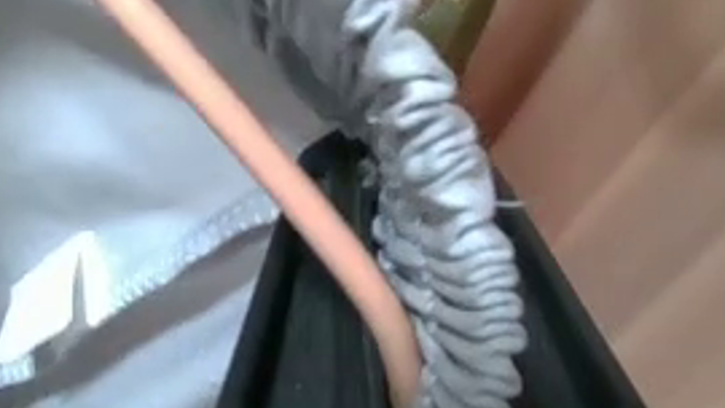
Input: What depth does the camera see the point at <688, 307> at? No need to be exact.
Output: Approximately 69 cm.
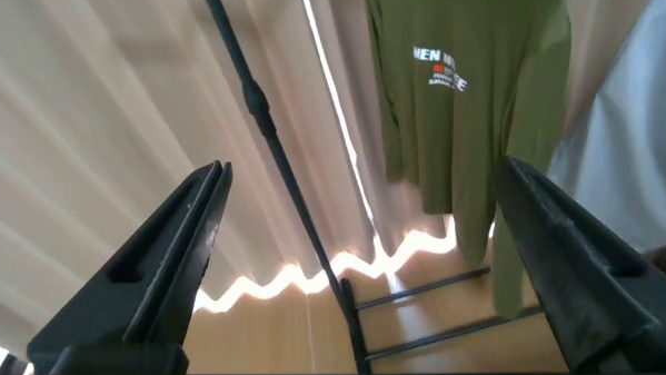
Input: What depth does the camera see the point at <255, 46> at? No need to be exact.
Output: Approximately 74 cm.
